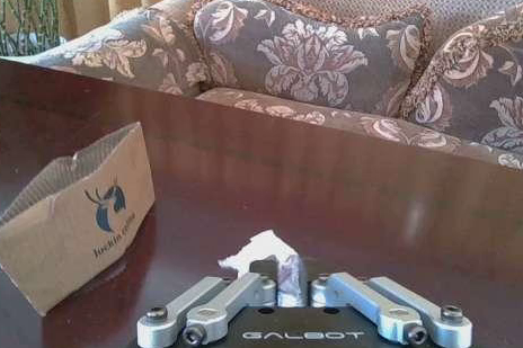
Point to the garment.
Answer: Not visible.
How wide should I open the fingers to get around the brown cardboard sleeve?
Answer: About 62 millimetres.
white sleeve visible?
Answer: No.
